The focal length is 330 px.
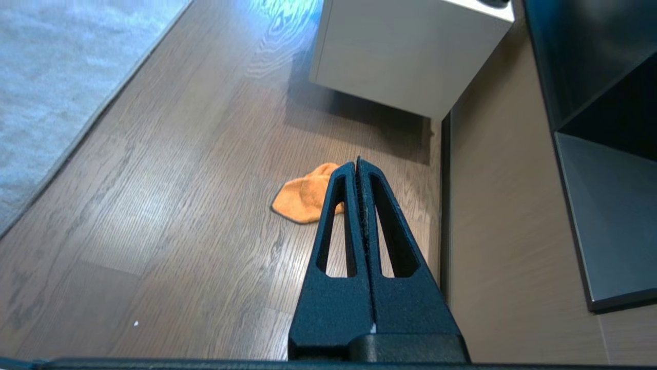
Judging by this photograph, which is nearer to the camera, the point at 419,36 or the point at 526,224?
the point at 526,224

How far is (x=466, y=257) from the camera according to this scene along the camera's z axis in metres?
0.68

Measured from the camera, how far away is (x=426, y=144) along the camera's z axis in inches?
39.40

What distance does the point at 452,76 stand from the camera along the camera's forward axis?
78.3cm

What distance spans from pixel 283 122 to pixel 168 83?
334mm

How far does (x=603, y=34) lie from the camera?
50.3 centimetres

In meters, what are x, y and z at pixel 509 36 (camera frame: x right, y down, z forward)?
(0.427, -0.340, 0.772)

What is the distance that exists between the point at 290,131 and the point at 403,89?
1.051 ft

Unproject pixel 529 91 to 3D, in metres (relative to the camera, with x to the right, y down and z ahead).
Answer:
(0.390, -0.173, 0.635)

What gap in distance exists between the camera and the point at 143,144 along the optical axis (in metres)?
0.80

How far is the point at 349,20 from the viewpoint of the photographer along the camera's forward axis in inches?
28.09

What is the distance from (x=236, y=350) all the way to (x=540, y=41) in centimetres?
84.4

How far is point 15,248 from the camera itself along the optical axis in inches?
24.93

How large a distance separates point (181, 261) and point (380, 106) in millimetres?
714

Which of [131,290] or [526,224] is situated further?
[131,290]

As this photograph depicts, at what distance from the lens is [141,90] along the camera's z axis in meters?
0.88

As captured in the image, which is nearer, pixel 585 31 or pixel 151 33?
pixel 585 31

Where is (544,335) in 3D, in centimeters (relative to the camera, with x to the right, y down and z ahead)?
(29.1, 20.9, 43.6)

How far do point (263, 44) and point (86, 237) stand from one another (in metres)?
0.75

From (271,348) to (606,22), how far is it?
79.4 centimetres

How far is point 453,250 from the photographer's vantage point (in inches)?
29.28

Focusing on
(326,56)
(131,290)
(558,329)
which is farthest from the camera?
(326,56)

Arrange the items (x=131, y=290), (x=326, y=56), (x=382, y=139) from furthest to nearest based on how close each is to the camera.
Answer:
(x=382, y=139)
(x=326, y=56)
(x=131, y=290)
